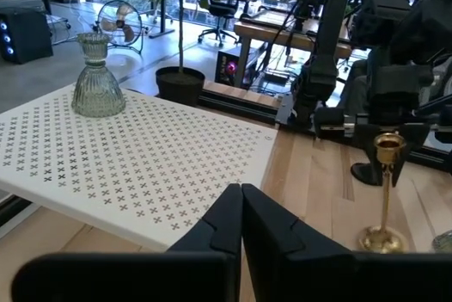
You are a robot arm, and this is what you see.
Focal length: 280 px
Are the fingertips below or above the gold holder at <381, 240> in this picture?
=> In the picture, the fingertips are above the gold holder at <381, 240>.
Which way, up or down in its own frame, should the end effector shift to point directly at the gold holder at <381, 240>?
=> You'd move down.
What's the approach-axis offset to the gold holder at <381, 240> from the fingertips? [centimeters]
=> Roughly 27.7 cm ahead of the tips.
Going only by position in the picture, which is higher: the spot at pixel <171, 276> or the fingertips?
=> The fingertips are higher in the picture.
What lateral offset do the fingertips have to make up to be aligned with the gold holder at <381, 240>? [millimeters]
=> Approximately 258 mm right.
